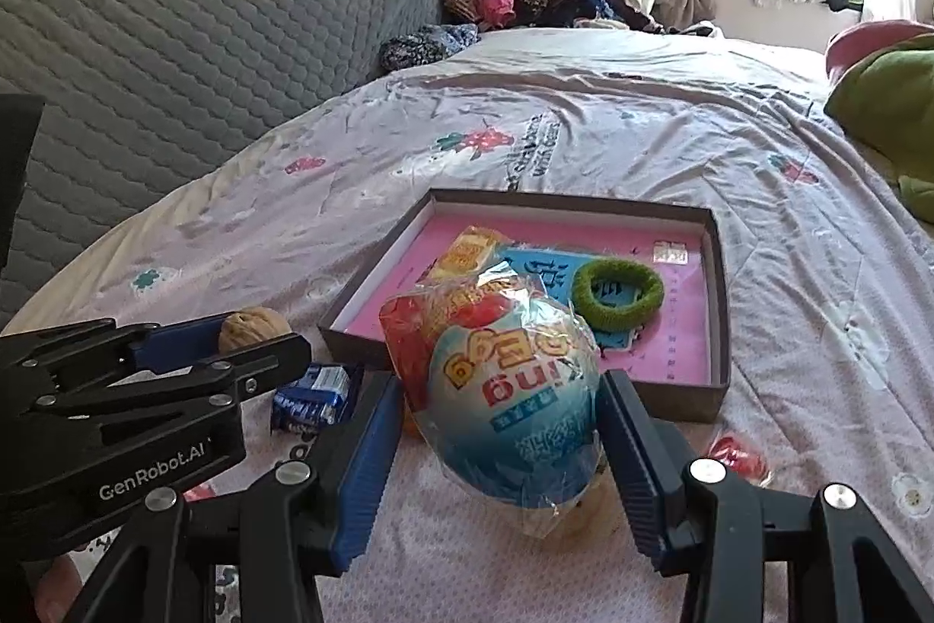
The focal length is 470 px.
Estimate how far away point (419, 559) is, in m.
0.20
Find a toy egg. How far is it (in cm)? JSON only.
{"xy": [508, 417], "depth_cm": 10.1}
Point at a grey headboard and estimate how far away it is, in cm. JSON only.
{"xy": [170, 39], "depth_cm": 64.5}
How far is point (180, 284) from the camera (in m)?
0.43
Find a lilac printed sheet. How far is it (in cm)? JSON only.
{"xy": [871, 379], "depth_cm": 25.5}
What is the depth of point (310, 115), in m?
0.91
